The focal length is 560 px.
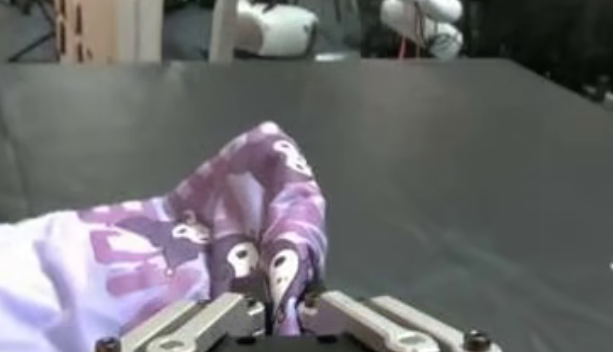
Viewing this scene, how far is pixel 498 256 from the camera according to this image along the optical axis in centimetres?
38.0

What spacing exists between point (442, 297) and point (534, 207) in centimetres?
16.1

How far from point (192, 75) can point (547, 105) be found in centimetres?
41.6

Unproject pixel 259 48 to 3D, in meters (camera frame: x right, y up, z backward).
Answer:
(-0.241, 0.649, -2.798)

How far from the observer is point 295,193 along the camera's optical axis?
26.1cm

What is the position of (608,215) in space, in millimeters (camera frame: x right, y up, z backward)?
(238, -31, -464)

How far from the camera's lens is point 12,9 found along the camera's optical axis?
111.17 inches

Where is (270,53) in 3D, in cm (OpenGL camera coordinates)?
(-19.2, 63.2, -284.3)

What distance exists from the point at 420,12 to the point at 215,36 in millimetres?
698

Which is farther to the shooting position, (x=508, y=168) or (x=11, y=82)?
(x=508, y=168)

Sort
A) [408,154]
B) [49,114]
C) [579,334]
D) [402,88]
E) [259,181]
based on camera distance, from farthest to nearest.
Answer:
[402,88]
[408,154]
[49,114]
[579,334]
[259,181]

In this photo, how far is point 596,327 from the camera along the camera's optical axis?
1.113 ft

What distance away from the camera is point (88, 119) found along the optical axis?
15.82 inches

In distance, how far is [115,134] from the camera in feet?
1.29

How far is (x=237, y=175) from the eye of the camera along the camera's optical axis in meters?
0.27

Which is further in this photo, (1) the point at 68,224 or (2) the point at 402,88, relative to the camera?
(2) the point at 402,88

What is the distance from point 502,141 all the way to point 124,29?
3.006 ft

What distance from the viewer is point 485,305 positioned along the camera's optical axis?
331 millimetres

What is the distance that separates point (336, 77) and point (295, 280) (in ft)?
1.28

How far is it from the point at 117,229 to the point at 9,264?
55 mm

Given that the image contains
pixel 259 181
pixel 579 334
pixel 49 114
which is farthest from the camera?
pixel 49 114

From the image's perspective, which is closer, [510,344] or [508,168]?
[510,344]

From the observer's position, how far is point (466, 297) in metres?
0.34
